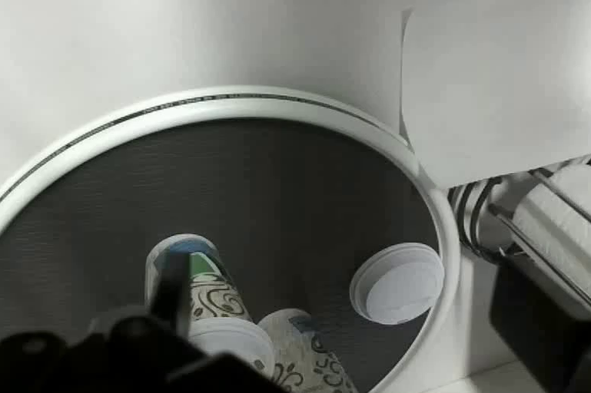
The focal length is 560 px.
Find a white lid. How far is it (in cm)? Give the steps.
Location: (396, 283)
Opposite edges: (353, 306), (441, 262)
Apparent size = √((441 − 353)² + (306 − 262)²) = 98 px
Physical size ≈ 8.8 cm
Depth = focal length × physical size ÷ apparent size = 560 × 8.8 ÷ 98 = 50.3 cm
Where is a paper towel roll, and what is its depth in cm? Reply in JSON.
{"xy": [560, 66], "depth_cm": 42.0}
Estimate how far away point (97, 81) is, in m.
0.365
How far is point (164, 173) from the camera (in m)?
0.400
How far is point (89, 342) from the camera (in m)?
0.118
